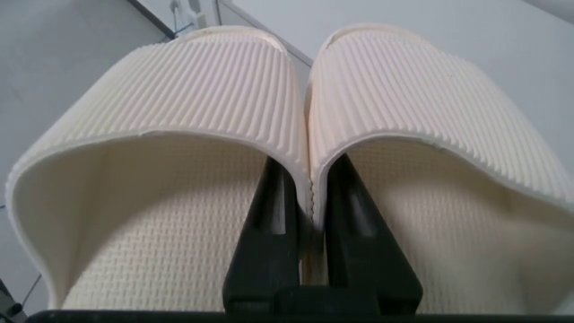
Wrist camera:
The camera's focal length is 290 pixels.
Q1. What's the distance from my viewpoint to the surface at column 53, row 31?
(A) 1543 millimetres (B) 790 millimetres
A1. A

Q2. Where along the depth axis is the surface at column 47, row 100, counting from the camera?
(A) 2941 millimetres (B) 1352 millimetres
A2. B

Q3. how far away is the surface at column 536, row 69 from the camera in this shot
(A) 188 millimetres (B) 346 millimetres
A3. B

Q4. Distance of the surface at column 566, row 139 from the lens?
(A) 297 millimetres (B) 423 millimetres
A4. A

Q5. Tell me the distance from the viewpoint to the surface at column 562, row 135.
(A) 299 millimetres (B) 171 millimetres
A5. A

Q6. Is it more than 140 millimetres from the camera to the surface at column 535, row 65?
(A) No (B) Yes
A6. B

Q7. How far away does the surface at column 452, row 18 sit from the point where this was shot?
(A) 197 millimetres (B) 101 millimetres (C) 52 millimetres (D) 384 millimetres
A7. D

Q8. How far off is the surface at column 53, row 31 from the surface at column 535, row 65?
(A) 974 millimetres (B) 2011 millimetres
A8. B

